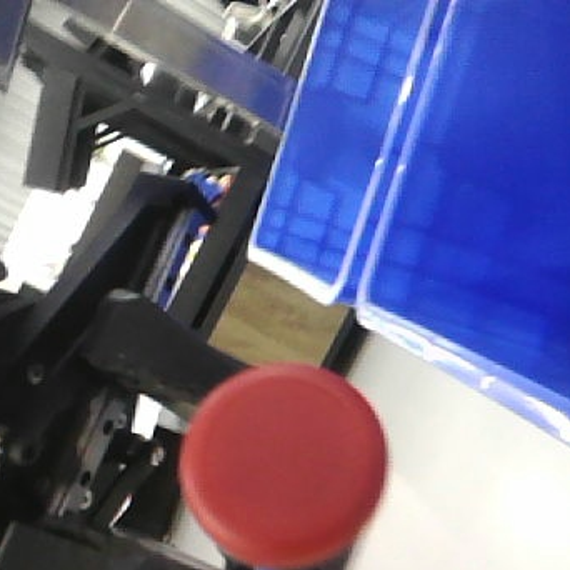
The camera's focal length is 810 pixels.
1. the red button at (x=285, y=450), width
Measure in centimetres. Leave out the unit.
4
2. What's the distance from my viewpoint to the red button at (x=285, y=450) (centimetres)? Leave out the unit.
15
